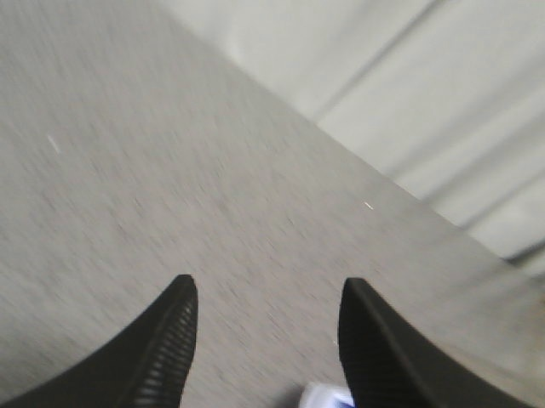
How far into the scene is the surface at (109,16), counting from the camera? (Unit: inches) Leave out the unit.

14.1

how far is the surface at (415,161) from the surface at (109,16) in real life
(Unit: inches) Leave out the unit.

18.1

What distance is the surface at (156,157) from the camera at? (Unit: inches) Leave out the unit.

12.1

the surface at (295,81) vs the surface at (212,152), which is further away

surface at (295,81)

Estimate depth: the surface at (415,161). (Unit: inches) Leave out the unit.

25.0

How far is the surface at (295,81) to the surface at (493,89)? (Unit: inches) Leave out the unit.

10.6

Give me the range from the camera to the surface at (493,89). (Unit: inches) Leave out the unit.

22.0

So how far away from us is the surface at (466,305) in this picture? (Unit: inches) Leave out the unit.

22.3

